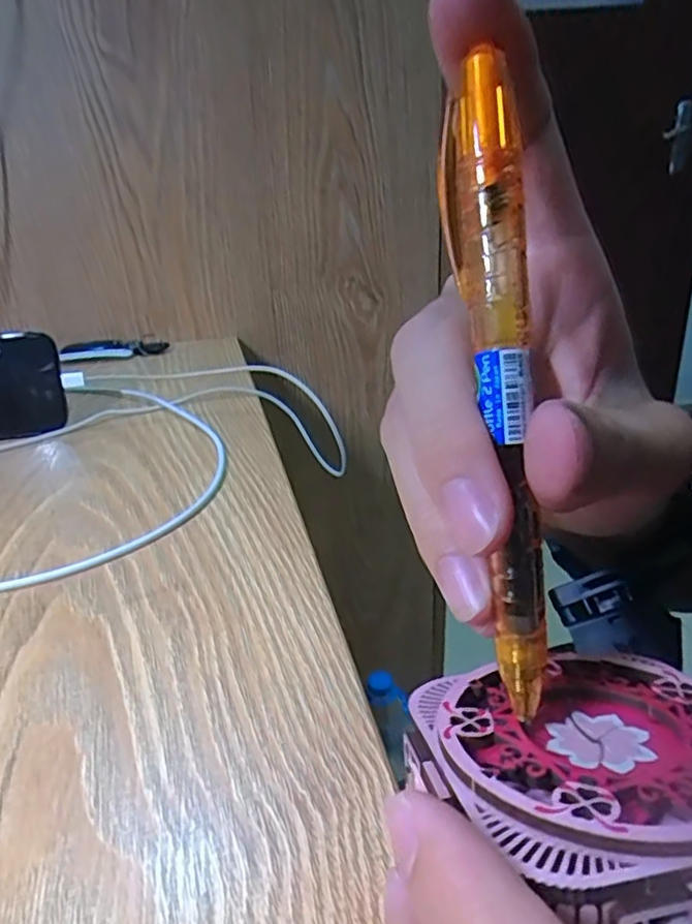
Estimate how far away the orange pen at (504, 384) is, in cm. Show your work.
Edges: (483, 46), (517, 718)
True size across the view ≈ 13.5 cm
Size in pixels = √((517 - 483)² + (718 - 46)²) = 673 px
Focal length ≈ 650 px
Depth = focal length × true size / size in pixels = 650 × 13.5 / 673 = 13.0 cm
